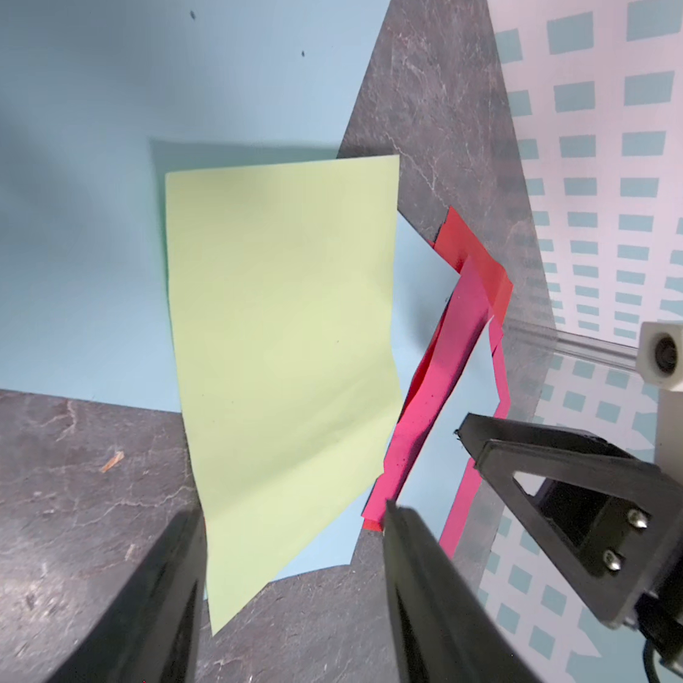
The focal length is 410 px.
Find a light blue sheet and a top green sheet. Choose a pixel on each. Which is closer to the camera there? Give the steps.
Light blue sheet: pixel (68, 72), depth ≈ 11.3 cm
Top green sheet: pixel (280, 235), depth ≈ 18.2 cm
Compare the depths: 11.3 < 18.2
Closer to the camera: light blue sheet
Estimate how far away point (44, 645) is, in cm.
14.0
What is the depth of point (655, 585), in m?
0.180
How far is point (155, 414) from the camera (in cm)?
15.4
